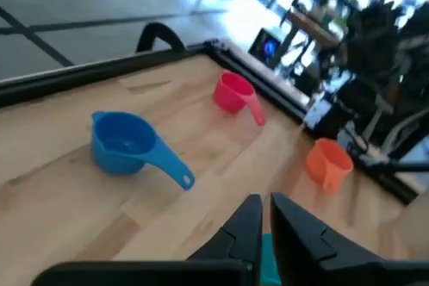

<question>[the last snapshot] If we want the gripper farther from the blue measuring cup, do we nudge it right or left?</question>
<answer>right</answer>
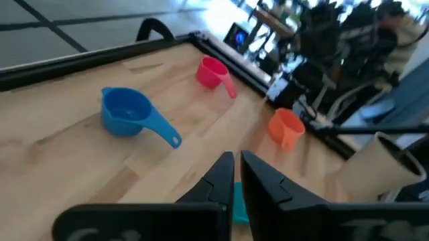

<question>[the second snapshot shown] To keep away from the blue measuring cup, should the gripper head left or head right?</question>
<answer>right</answer>
